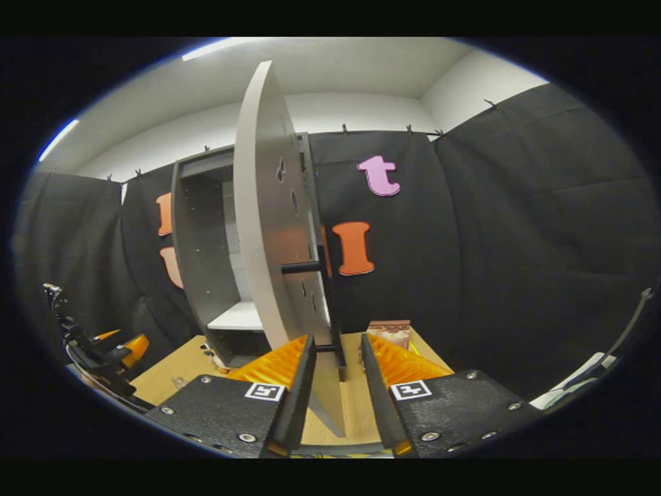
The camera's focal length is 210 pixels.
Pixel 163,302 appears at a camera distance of 905 mm.
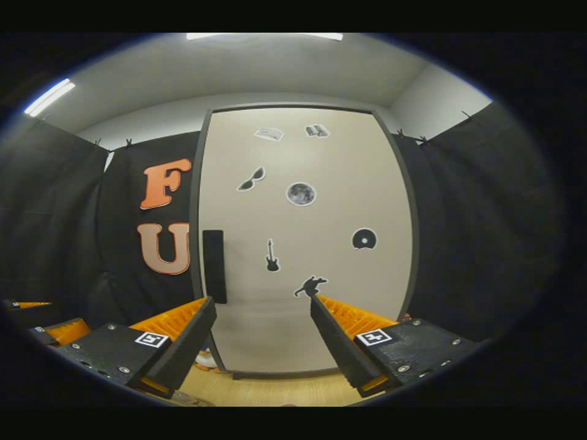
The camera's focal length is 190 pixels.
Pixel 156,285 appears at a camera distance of 809 mm.
